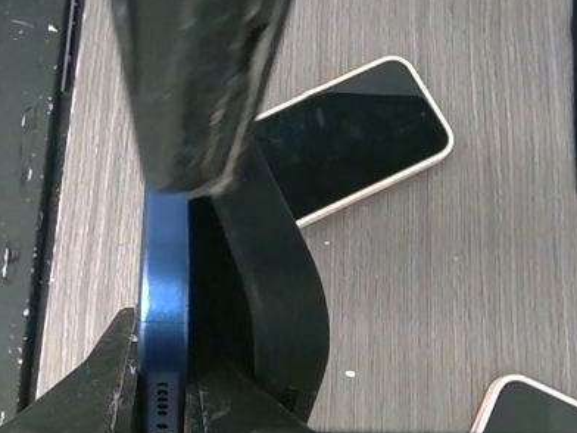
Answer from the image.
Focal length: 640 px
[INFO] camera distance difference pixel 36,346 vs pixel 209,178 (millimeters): 302
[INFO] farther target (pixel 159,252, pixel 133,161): pixel 133,161
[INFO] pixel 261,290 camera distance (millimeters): 97
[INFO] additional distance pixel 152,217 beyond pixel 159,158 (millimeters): 21
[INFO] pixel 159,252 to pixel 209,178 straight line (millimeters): 22
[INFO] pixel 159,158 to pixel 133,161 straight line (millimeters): 343
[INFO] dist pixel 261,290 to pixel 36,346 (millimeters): 332
